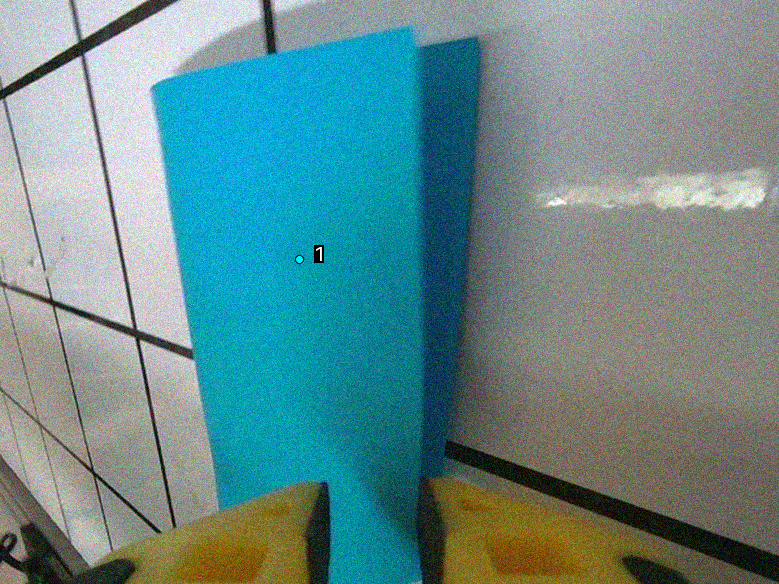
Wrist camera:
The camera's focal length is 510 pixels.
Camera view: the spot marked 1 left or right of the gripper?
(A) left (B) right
A
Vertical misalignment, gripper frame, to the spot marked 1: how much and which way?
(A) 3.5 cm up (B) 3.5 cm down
A
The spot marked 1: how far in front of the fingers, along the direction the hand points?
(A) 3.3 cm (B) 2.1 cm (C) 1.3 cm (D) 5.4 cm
A
